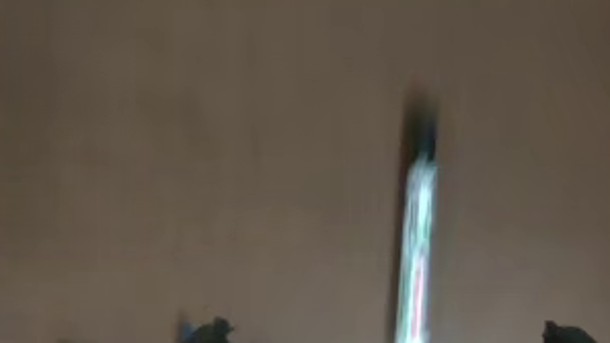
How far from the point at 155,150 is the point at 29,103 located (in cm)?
6.5

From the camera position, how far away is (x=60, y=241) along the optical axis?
1.131ft

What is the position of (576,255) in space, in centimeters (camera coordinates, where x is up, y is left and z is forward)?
(-4.7, -15.0, 35.7)

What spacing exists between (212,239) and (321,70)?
10.4 centimetres

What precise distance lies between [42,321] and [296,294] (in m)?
0.120

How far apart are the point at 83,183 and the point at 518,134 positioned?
0.752ft

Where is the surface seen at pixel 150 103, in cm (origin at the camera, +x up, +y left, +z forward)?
(3.5, 7.7, 35.2)

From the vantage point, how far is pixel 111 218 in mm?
346

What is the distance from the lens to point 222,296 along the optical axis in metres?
0.346

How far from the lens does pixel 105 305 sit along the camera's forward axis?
1.126ft

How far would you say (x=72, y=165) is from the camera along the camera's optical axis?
34.8cm

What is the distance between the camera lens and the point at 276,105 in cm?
35.5

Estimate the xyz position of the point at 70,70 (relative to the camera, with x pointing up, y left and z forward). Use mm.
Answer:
(52, 117, 351)

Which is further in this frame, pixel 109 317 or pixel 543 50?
pixel 543 50

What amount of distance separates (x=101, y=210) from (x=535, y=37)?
251mm

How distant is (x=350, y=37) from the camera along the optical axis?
361 mm

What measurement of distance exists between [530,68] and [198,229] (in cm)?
20.1

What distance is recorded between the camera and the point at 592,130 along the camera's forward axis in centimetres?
36.4

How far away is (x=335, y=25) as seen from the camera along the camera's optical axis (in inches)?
14.20

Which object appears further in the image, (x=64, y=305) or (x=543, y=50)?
(x=543, y=50)
